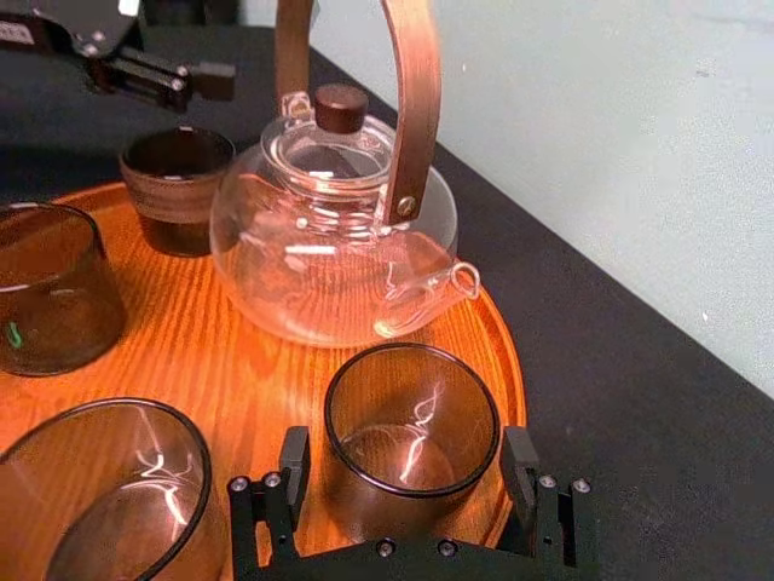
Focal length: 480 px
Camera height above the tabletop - 21.0 cm.
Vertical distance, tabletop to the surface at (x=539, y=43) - 12.1 cm.
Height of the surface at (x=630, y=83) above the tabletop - 12.2 cm.
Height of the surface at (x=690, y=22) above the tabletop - 16.4 cm.
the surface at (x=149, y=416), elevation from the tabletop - 5.5 cm.
